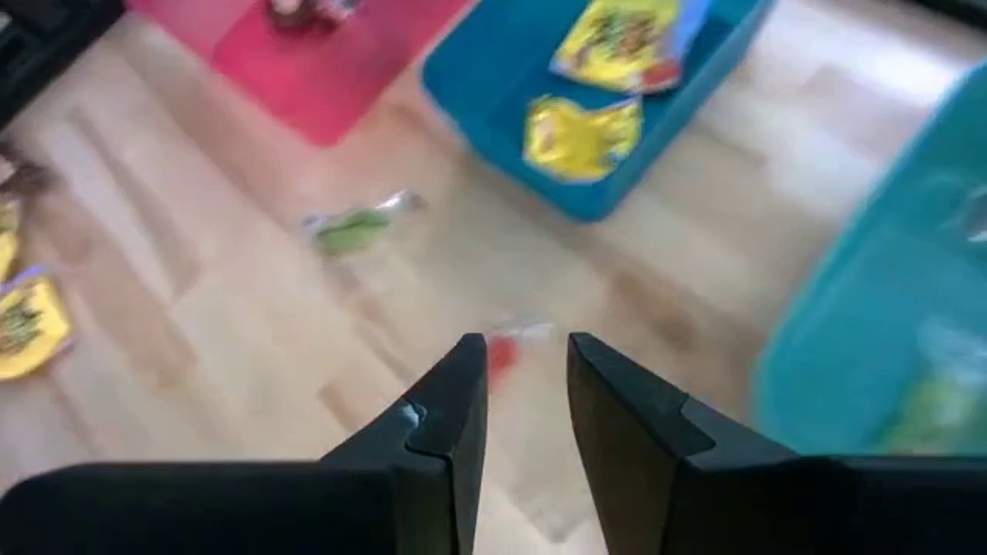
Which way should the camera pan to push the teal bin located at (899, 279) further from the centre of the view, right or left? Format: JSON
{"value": "left"}
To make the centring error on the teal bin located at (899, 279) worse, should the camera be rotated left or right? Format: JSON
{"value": "left"}
